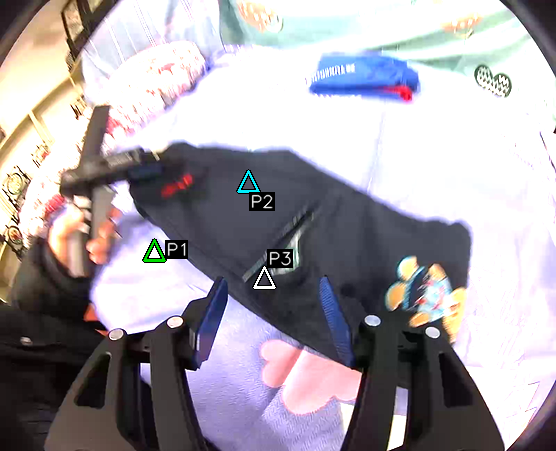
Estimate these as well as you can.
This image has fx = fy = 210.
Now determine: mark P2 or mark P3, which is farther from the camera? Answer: mark P2
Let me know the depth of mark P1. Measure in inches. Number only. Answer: 9.9
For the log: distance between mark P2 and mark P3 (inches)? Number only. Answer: 5.1
